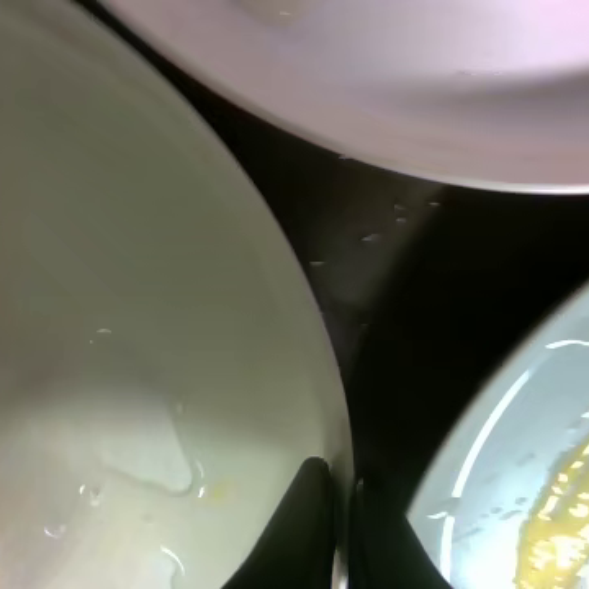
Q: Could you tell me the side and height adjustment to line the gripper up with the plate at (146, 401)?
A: left 0.041 m / up 0.004 m
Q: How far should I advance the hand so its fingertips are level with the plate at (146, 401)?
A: 0.019 m
